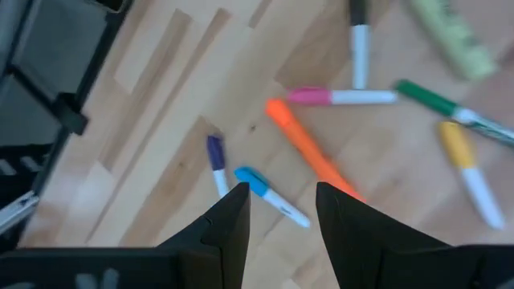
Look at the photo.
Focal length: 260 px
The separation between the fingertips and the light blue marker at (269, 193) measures 144 millimeters.
